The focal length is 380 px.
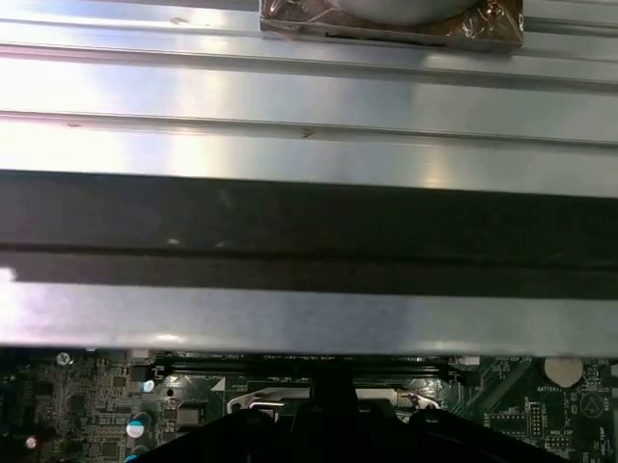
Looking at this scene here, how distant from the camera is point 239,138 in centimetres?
22.6

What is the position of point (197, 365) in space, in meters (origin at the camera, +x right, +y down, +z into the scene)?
(-0.052, 0.062, 0.182)

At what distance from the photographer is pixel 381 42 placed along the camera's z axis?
0.233m

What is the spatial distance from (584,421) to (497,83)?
0.639 feet

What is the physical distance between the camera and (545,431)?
19.0 cm

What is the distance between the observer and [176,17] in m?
0.227

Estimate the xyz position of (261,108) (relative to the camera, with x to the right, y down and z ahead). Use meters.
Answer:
(-0.027, -0.075, 0.227)

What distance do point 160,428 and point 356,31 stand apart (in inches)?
9.40

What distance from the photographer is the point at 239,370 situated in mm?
181

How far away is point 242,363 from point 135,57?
7.28 inches

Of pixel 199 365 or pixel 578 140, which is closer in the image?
pixel 199 365

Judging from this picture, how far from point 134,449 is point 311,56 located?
23.0 cm

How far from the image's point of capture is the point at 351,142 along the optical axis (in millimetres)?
230

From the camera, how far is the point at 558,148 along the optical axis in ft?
0.772

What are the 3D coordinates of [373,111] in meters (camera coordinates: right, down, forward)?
(0.040, -0.075, 0.230)

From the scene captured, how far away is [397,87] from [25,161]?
21.8 cm

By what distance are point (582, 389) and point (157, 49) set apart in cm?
29.8

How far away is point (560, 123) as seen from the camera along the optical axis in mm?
235

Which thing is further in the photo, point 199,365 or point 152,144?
point 152,144

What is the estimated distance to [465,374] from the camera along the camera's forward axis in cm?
18.3

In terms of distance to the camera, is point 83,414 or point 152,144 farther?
point 152,144
